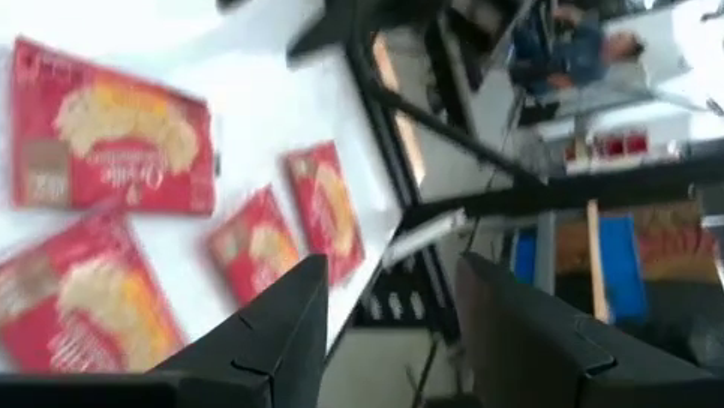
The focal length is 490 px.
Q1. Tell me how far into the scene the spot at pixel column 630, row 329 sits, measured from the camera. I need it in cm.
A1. 320.0 centimeters

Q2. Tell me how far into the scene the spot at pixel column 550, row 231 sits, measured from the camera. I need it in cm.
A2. 344.4 centimeters

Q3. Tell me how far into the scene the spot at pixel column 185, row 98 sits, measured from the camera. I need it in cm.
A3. 40.3 centimeters

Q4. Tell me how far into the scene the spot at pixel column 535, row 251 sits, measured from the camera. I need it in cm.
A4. 342.0 centimeters

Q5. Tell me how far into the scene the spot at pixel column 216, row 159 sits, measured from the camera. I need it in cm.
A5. 44.5 centimeters

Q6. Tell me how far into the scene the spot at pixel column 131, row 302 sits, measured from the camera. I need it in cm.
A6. 32.9 centimeters

